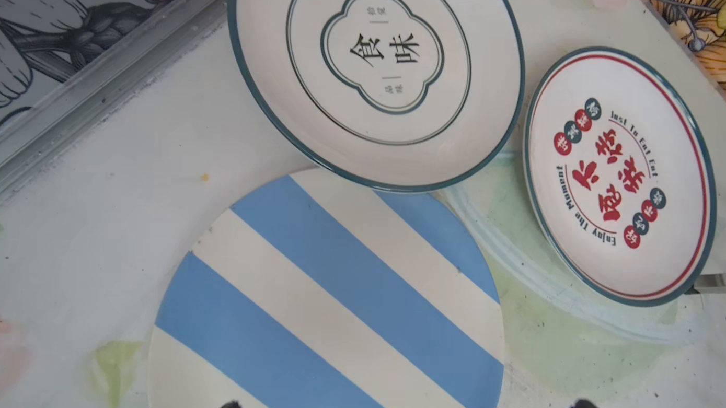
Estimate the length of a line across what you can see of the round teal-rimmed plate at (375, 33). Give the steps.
Physical size ~ 19.5 cm
Edges: (235, 56), (522, 56)
Size in pixels = 522 - 235 = 287 px
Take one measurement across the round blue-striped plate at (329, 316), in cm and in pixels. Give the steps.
Physical size ~ 20.0 cm
Edges: (149, 358), (503, 358)
Size in pixels = 503 - 149 = 354 px
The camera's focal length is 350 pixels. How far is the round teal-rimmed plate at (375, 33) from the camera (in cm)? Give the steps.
Depth = focal length * physical size / size in pixels = 350 * 19.5 / 287 = 23.8 cm
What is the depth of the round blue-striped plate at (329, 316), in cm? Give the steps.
Depth = focal length * physical size / size in pixels = 350 * 20.0 / 354 = 19.8 cm
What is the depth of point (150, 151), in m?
0.194
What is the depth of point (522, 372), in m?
0.249
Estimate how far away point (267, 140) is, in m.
0.211
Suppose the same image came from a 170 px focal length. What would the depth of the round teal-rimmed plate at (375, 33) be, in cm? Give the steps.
Depth = focal length * physical size / size in pixels = 170 * 19.5 / 287 = 11.6 cm
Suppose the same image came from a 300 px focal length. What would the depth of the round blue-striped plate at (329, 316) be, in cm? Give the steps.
Depth = focal length * physical size / size in pixels = 300 * 20.0 / 354 = 16.9 cm
